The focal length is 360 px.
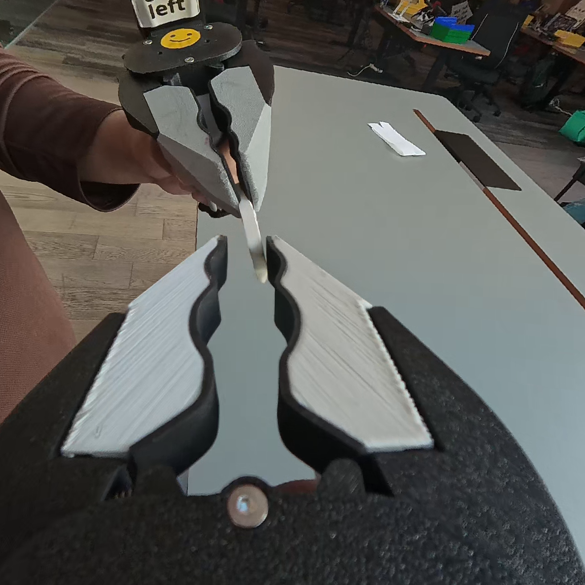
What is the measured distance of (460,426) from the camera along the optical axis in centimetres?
7.3

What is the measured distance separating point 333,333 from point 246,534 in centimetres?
4.8

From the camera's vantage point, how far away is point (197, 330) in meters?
0.09

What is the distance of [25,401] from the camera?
67mm

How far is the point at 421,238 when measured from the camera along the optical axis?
2.007 feet

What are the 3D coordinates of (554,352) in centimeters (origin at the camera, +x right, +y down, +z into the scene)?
(33.5, 7.4, 51.7)

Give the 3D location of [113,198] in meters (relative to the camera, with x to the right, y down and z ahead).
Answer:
(-0.184, -0.098, 0.343)

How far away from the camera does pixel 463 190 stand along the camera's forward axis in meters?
0.77

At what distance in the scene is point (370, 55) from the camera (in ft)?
14.80

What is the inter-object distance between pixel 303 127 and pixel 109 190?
0.56 m

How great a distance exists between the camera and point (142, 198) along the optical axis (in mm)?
1899

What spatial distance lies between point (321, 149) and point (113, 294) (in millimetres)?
1147

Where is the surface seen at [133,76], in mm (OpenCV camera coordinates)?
(-96, -130, 199)

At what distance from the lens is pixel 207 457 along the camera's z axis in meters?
0.31

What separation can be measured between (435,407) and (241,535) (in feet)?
0.14

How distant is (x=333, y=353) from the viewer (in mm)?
85
